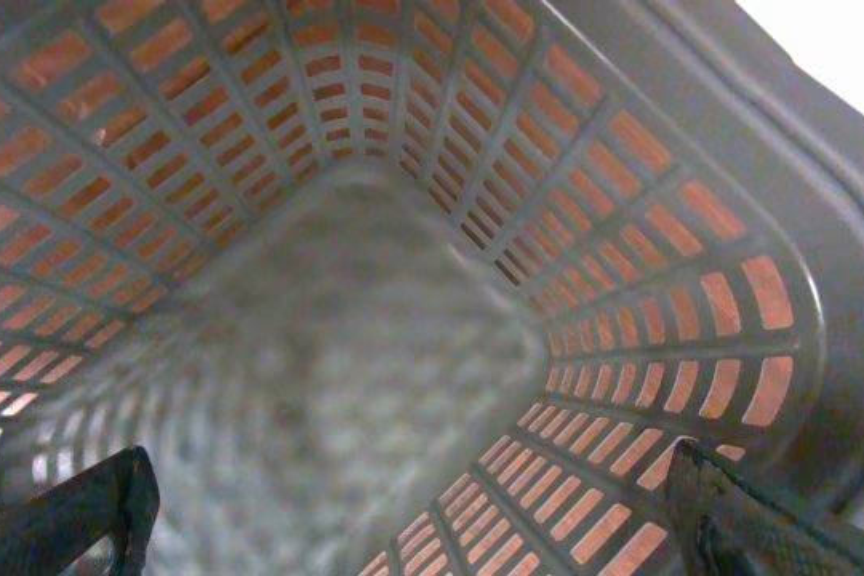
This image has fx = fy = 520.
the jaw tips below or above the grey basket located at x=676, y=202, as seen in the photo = below
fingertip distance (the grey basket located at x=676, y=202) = 15 cm
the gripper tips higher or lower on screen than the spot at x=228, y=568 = higher
